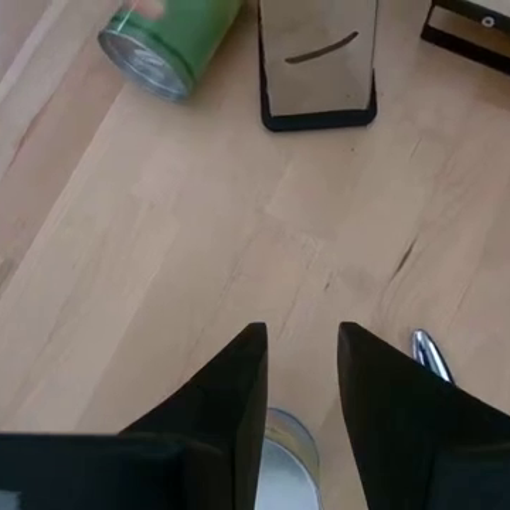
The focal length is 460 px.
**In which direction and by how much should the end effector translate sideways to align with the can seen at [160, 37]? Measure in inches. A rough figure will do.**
left 3 inches

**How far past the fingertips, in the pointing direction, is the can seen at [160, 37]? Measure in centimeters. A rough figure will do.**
21 centimeters

